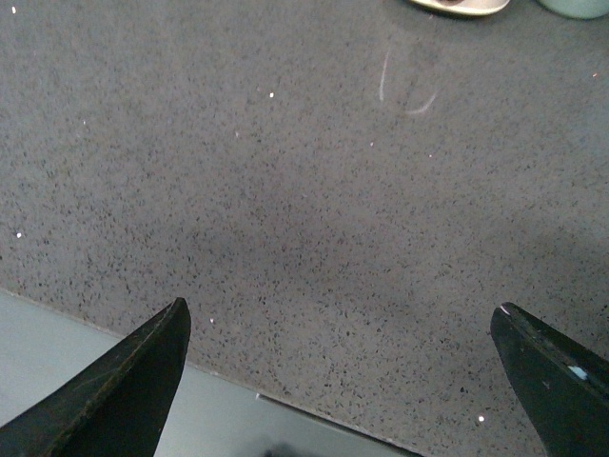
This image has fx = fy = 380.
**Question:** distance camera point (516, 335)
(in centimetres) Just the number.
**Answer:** 9.0

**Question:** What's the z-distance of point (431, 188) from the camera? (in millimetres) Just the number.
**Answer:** 308

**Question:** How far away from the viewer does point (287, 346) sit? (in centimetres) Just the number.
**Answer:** 24.9

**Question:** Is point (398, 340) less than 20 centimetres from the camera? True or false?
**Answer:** False.

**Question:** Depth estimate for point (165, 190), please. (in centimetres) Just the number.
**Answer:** 29.2

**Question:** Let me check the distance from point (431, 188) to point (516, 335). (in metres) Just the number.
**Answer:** 0.232

